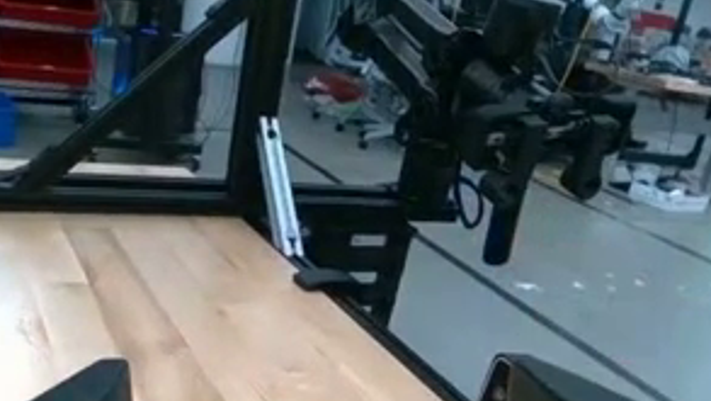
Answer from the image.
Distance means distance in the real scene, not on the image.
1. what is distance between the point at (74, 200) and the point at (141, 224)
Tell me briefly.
Looks like 71 mm.
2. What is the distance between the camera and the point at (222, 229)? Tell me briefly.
Somewhere near 799 mm.
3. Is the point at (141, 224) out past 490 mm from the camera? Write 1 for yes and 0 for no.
1
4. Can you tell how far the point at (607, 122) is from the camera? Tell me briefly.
I'd say 836 mm.
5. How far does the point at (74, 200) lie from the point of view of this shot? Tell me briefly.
Depth: 753 mm.
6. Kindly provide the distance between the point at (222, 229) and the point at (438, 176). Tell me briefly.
Just about 295 mm.
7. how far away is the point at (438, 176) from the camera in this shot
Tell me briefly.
The camera is 969 mm from the point at (438, 176).
